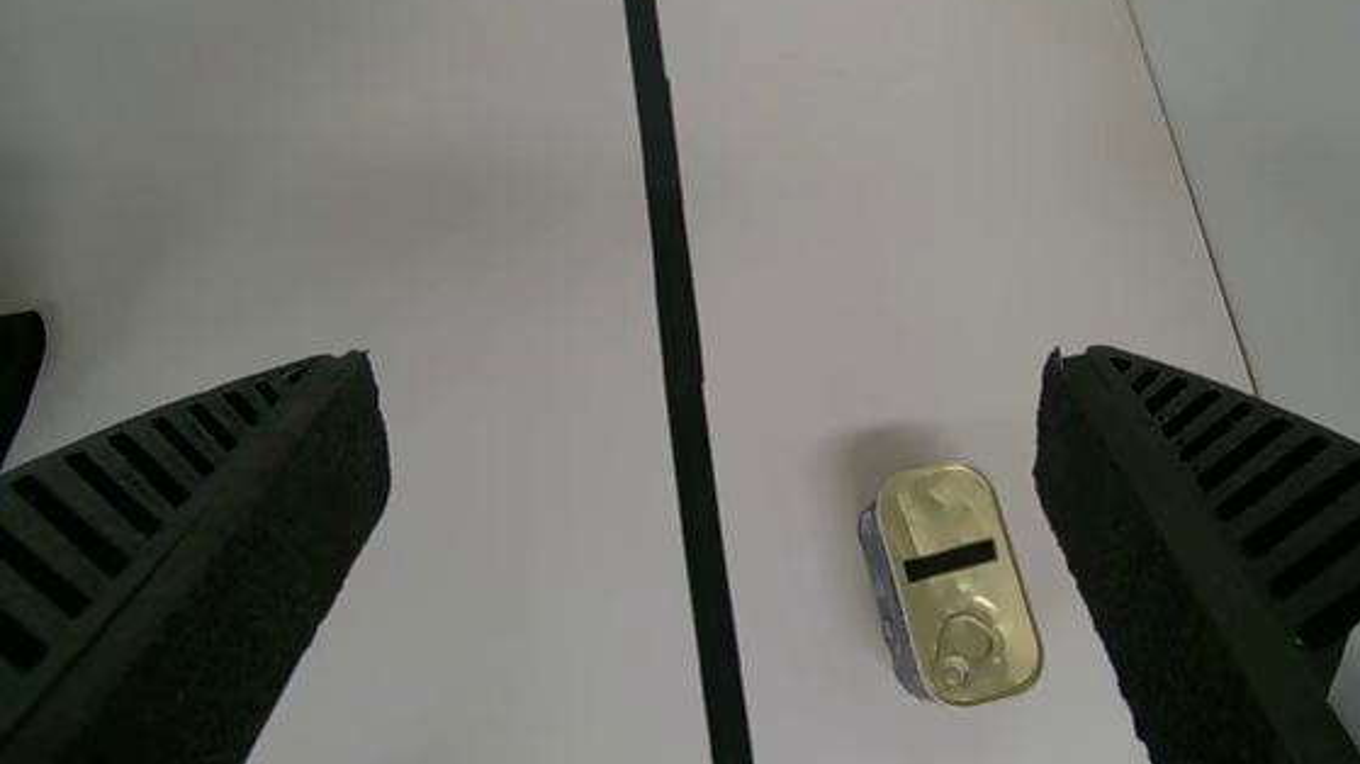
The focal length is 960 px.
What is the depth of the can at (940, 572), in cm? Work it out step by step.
True size ~ 10.0 cm
Opposite edges: (909, 469), (981, 702)
Size in pixels = sqrt((981 - 909)**2 + (702 - 469)**2) = 244 px
Depth = focal length * true size / size in pixels = 960 * 10.0 / 244 = 39.3 cm
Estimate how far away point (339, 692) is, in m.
0.396
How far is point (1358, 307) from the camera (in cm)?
45.4
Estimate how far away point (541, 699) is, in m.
0.408
